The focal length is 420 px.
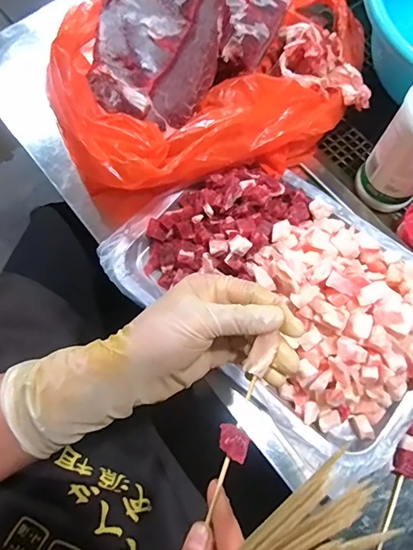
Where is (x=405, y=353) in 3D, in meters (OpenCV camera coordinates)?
(0.167, 0.066, 0.346)

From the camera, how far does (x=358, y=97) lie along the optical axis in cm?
43.8

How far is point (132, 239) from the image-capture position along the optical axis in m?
0.416

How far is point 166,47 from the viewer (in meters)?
0.383

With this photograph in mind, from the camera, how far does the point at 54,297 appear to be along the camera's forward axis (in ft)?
1.522

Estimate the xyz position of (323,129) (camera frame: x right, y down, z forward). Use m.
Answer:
(0.120, -0.150, 0.425)

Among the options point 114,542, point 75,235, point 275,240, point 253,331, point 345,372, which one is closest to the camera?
point 253,331

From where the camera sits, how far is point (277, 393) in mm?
368

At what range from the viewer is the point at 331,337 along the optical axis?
0.354 m

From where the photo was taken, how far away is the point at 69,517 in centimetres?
41.9

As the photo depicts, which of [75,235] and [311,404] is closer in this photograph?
[311,404]

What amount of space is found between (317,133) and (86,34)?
10.46 inches

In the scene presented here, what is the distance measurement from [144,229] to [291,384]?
20.6cm

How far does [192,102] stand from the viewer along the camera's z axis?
42.1 centimetres

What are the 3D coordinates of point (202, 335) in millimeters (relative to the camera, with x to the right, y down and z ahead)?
(-2, 37, 254)

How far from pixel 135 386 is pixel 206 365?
58 millimetres

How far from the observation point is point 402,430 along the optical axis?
0.351m

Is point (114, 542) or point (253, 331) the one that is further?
point (114, 542)

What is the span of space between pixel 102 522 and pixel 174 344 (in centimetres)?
30.1

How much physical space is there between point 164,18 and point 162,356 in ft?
1.056

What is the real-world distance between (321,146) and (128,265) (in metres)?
0.268

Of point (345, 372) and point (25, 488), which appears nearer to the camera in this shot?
point (345, 372)

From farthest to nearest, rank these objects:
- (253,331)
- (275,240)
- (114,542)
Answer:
(114,542), (275,240), (253,331)
